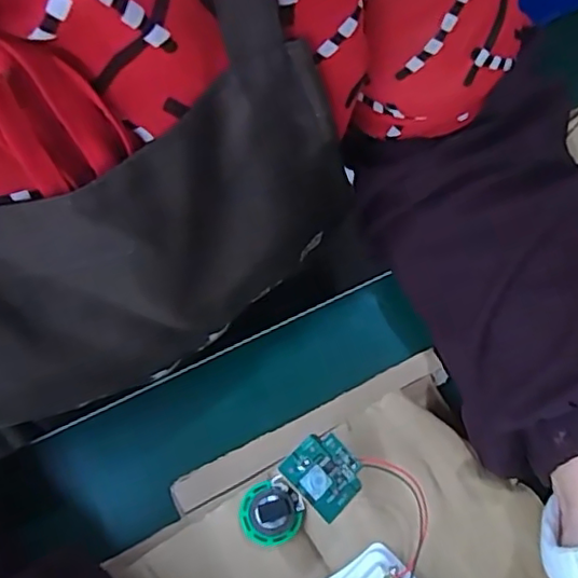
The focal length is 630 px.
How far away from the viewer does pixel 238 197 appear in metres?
0.26

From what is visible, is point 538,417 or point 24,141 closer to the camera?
point 24,141

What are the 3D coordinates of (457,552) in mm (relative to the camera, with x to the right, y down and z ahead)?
(76, 119, 277)

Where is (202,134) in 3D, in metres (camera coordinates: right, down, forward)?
(-0.031, -0.056, 0.232)

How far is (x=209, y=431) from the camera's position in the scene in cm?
33.9

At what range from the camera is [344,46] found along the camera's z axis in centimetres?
24.0

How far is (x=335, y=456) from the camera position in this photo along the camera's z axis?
266 millimetres

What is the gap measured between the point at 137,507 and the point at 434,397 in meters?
0.16

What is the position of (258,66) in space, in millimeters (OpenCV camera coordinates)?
(-11, -78, 227)

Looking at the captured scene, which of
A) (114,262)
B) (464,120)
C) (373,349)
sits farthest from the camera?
(373,349)

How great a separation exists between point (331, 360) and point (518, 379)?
0.11 m

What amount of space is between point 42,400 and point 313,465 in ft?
0.40

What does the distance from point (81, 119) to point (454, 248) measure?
17.5 centimetres

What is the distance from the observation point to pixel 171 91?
219mm

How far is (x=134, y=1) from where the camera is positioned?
0.19 m

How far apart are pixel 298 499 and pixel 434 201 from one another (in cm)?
15.6

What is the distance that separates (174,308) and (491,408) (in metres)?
0.15

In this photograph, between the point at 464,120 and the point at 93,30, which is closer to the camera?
the point at 93,30

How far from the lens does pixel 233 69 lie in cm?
22.6

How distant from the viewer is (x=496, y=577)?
0.27 m

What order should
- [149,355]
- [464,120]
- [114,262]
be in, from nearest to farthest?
[114,262] → [149,355] → [464,120]

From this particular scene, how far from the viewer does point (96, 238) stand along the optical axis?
0.23 metres
